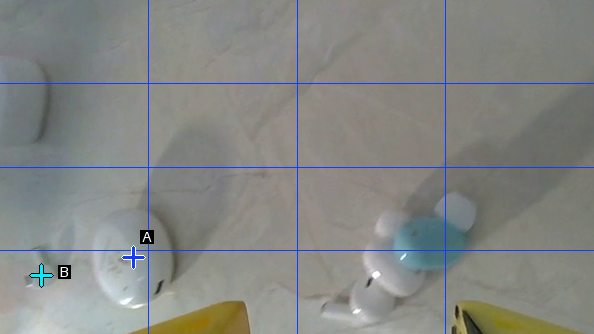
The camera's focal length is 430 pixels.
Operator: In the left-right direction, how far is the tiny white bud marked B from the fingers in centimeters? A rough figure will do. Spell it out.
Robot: left twenty centimetres
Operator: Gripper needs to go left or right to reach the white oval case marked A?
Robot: left
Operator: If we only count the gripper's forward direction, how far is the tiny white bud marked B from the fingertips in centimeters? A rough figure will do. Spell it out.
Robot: fifteen centimetres
